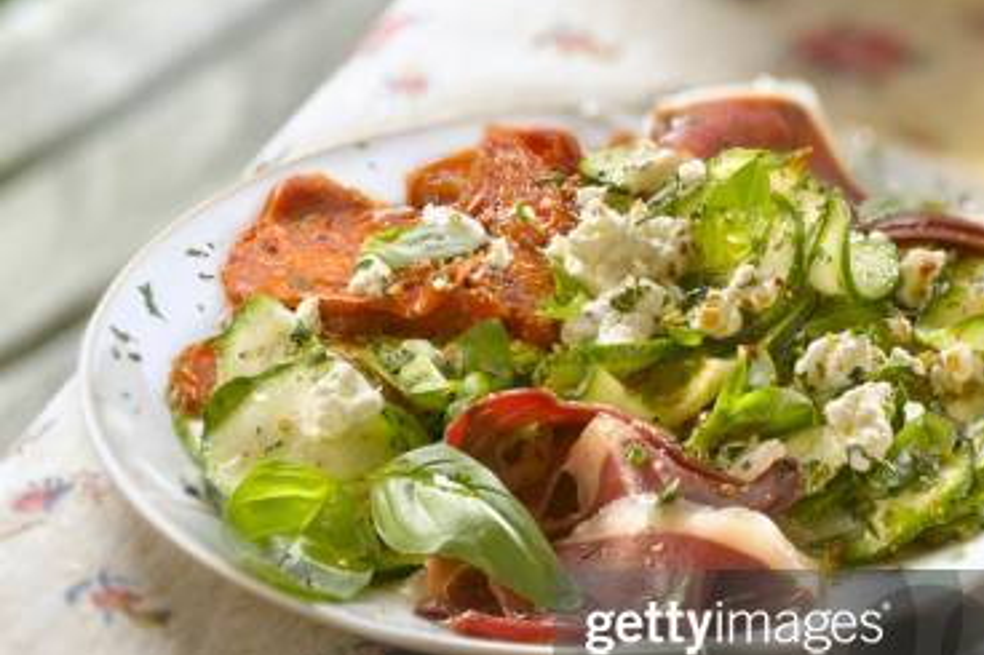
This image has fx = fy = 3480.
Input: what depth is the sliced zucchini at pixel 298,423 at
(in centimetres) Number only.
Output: 82.5
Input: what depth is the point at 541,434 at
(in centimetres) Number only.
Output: 84.6
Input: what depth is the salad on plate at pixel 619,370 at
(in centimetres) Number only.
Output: 85.4
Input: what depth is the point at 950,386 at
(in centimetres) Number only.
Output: 87.7
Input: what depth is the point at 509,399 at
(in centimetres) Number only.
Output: 83.5
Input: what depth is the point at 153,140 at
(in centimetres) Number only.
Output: 125.0
